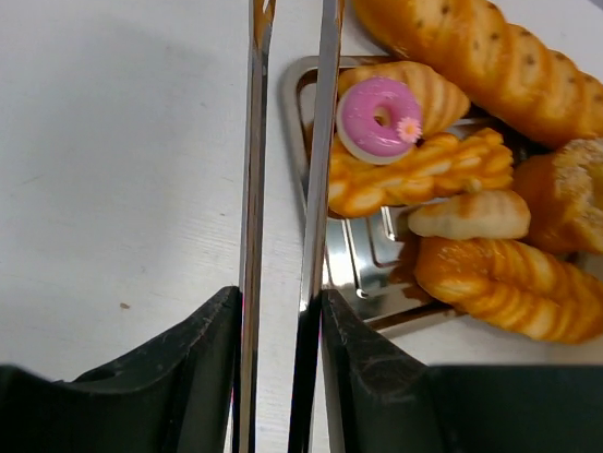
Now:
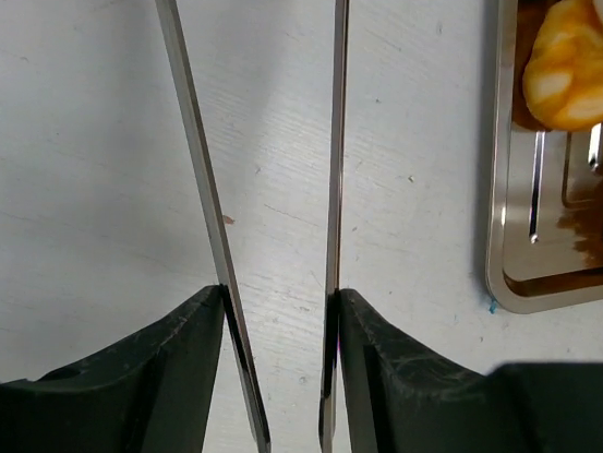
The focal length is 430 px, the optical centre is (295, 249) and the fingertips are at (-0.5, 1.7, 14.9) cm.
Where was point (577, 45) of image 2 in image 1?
[346, 165]
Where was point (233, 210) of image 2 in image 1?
[128, 298]
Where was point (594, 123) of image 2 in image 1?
[377, 209]
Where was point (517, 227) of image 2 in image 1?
[346, 286]
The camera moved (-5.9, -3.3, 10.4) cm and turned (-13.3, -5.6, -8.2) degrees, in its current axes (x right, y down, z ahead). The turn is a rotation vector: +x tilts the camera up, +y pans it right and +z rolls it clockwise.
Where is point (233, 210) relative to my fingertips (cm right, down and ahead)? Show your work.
Same point in image 1: (128, 298)
Lens distortion: small
Without the rotation = (128, 298) rotated by (13.3, 5.6, 8.2) degrees = (176, 177)
Disparity in x = 176 − 233 = -57 px
Pixels from centre = 176 − 295 = -119 px
Depth = (focal length × move right − pixels from centre × move ahead) / disparity = (430 × (-5.9) − (-119) × 10.4) / (-57) = (-2537 − (-1237.6)) / (-57) = -1299.4 / (-57) = 22.8 cm
Right of the camera = (x − centre x) × depth / focal length = (233 − 295) × 22.8 / 430 = -3.3 cm
Down from the camera = (y − centre y) × depth / focal length = (210 − 249) × 22.8 / 430 = -2.1 cm
Offset = (right, down, depth) − fingertips = (-3.3, -2.1, 22.8) − (-0.5, 1.7, 14.9) = (-2.8, -3.8, 7.9) cm
Between the fingers? no
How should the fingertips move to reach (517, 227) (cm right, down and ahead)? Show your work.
Same point in image 1: (346, 286)
Lens distortion: small
Without the rotation = (346, 286) rotated by (13.3, 5.6, 8.2) degrees = (391, 196)
Disparity in x = 391 − 517 = -126 px
Pixels from centre = 391 − 295 = 96 px
Depth = (focal length × move right − pixels from centre × move ahead) / disparity = (430 × (-5.9) − 96 × 10.4) / (-126) = (-2537 − 998.4) / (-126) = -3535.4 / (-126) = 28.1 cm
Right of the camera ≈ 14.7 cm
Down from the camera ≈ -1.5 cm
Offset = (right, down, depth) − fingertips = (14.7, -1.5, 28.1) − (-0.5, 1.7, 14.9) = (15.2, -3.2, 13.2) cm
Between the fingers? no
